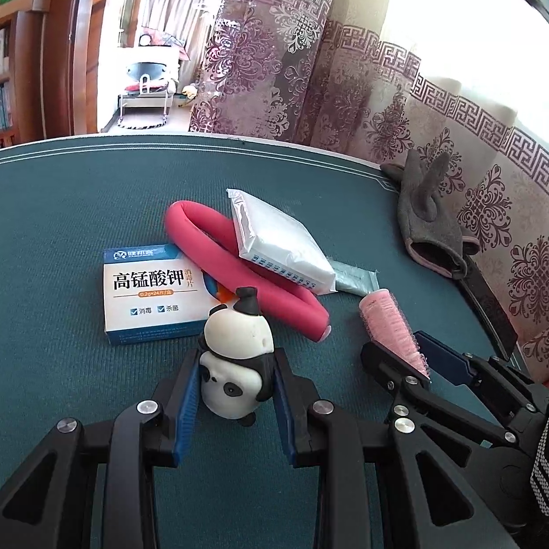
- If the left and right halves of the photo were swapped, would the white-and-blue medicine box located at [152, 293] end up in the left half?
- No.
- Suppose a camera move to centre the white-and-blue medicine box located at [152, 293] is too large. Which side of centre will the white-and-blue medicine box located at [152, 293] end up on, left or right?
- Right.
